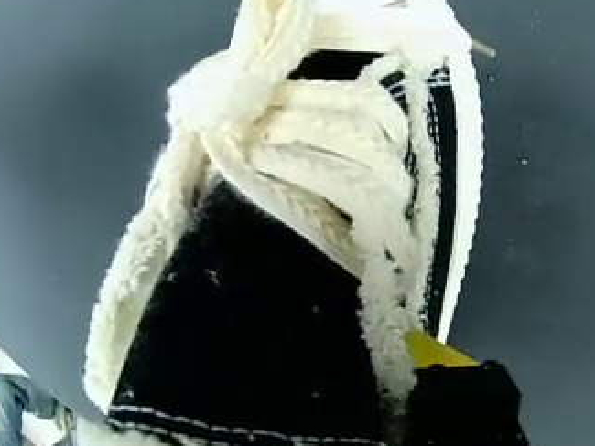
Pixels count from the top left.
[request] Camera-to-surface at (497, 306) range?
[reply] 174 millimetres.
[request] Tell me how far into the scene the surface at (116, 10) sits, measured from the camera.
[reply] 221 millimetres.
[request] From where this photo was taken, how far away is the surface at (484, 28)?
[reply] 155 millimetres.
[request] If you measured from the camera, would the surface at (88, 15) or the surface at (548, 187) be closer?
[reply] The surface at (548, 187).
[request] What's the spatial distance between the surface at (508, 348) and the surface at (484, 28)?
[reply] 168 millimetres.
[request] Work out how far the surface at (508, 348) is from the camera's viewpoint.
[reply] 175 millimetres.
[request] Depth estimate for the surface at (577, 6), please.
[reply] 136 millimetres.
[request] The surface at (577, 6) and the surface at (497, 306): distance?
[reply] 166 millimetres.
